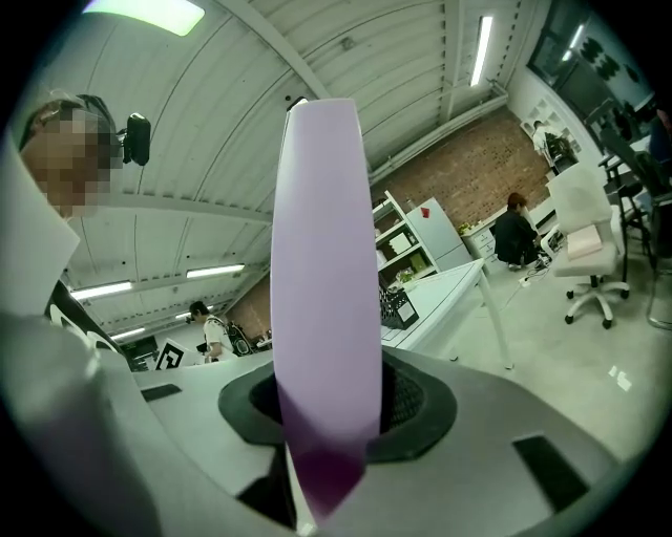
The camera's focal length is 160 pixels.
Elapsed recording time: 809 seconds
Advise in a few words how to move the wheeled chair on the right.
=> Roll it gently by its backrest.
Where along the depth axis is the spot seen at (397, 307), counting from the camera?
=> 1.9 ft.
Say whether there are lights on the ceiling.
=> Yes, several are lit.
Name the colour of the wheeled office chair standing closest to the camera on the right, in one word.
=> White
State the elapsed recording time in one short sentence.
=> The elapsed recording time is 809 seconds.
